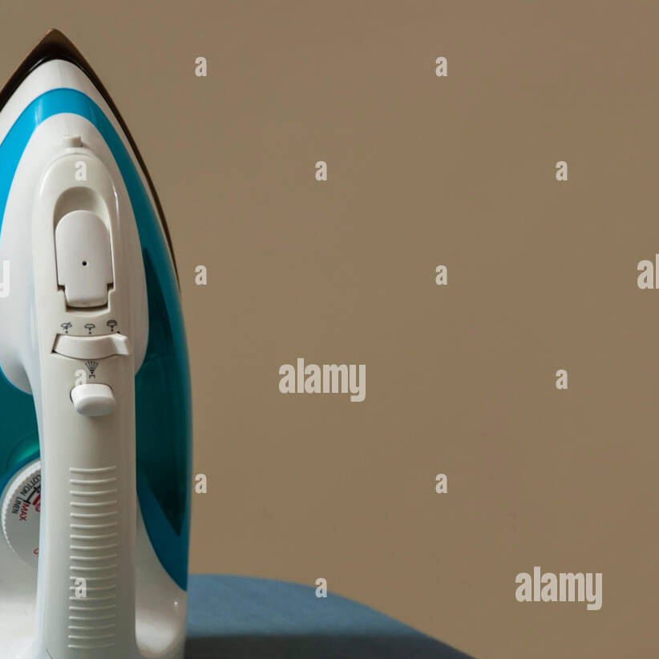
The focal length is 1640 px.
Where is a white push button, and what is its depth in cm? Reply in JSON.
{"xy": [83, 258], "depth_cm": 61.7}
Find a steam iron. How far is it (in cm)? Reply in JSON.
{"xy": [48, 427], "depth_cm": 61.7}
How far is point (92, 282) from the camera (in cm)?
61.8
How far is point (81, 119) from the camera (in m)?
0.648
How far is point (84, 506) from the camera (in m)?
0.621
